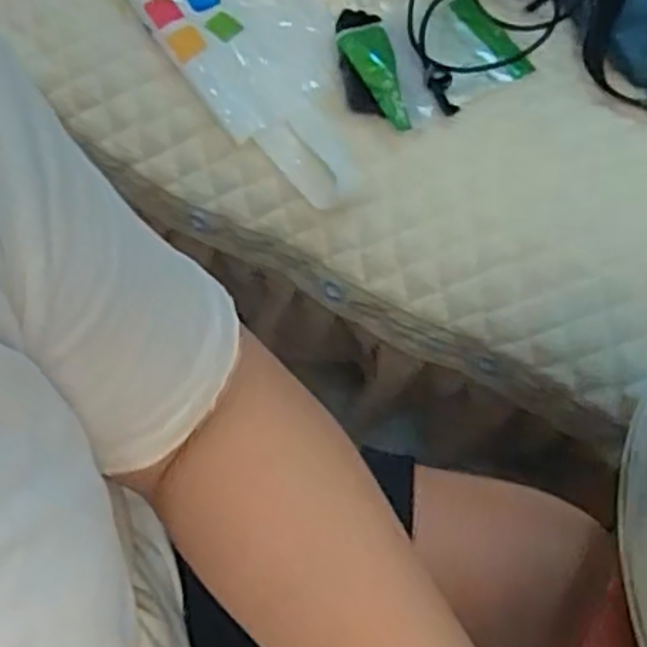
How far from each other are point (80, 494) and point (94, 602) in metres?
0.034

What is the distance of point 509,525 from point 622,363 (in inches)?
9.53

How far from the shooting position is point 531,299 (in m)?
0.722

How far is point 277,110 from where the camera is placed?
2.486 feet

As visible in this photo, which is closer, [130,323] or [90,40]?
[130,323]

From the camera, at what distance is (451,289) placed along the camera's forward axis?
760 millimetres

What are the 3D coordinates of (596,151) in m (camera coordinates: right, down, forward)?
(0.251, -0.159, 0.787)

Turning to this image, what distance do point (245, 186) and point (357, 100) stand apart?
0.130 meters

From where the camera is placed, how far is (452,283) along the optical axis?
2.495ft

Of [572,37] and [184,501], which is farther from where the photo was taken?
[572,37]

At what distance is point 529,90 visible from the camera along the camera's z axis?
2.612 feet

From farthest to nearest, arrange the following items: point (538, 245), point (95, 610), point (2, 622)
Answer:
point (538, 245) > point (95, 610) > point (2, 622)

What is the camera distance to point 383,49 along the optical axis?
76.1 cm

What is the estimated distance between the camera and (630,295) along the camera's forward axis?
2.349 ft

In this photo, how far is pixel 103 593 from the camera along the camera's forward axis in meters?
0.276

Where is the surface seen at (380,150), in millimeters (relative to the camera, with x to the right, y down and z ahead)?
(51, -156, 758)

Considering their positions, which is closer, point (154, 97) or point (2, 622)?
point (2, 622)

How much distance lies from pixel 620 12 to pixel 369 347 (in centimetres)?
39.0

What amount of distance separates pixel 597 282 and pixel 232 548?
47.9cm

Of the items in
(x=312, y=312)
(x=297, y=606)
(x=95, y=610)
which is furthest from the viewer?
(x=312, y=312)

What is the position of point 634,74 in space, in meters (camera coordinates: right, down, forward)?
(0.296, -0.238, 0.812)

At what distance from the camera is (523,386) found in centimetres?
77.8

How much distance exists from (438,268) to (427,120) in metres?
0.136
